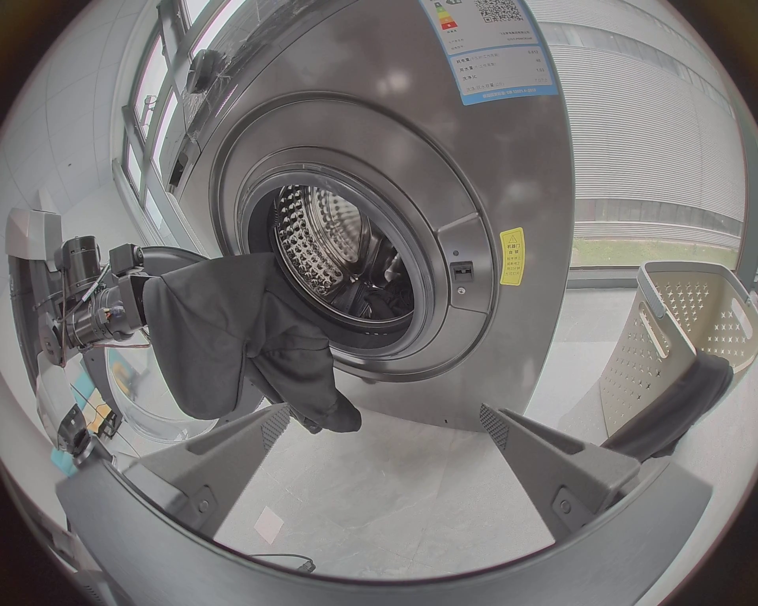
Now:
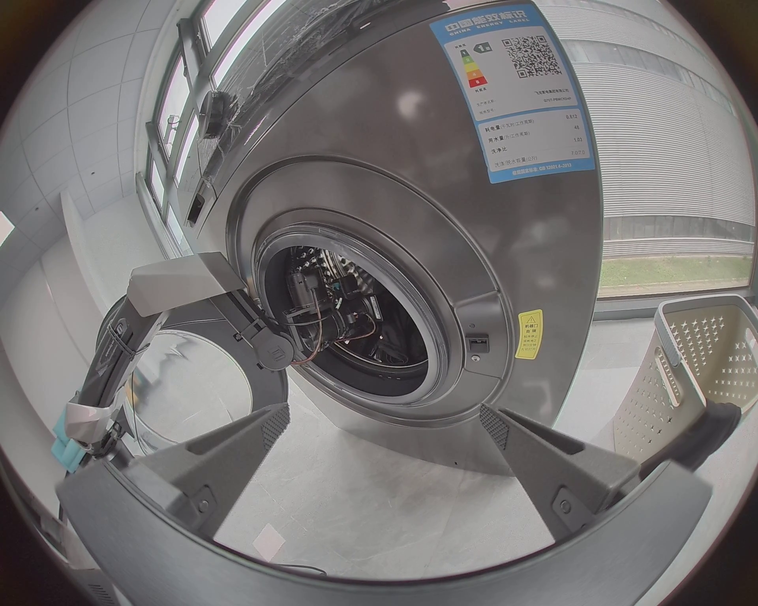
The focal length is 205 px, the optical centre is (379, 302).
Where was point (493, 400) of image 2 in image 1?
[481, 339]
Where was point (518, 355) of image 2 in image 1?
[503, 281]
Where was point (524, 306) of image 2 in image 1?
[505, 226]
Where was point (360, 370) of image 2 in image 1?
[347, 327]
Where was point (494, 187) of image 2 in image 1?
[467, 108]
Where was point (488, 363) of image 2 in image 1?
[474, 295]
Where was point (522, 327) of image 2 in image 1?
[505, 248]
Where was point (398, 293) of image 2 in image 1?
[382, 223]
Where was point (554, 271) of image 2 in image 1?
[530, 187]
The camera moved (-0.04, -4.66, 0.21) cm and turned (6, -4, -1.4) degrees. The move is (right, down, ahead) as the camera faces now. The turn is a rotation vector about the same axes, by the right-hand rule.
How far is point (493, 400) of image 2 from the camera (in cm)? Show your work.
Match in image 1: (481, 339)
Lens distortion: too large to triangulate
Depth by eye ~ 21.1 cm
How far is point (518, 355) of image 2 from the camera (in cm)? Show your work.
Match in image 1: (503, 281)
Lens distortion: too large to triangulate
Depth by eye ~ 16.2 cm
